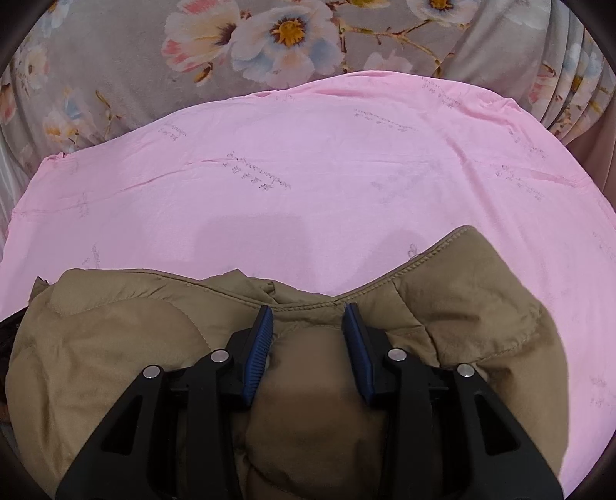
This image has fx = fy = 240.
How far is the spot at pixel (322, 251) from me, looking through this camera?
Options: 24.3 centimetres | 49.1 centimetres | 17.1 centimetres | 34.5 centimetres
17.1 centimetres
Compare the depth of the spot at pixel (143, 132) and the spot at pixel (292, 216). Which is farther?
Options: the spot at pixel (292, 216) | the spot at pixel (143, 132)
the spot at pixel (143, 132)
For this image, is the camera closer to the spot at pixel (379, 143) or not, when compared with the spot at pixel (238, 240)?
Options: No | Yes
No
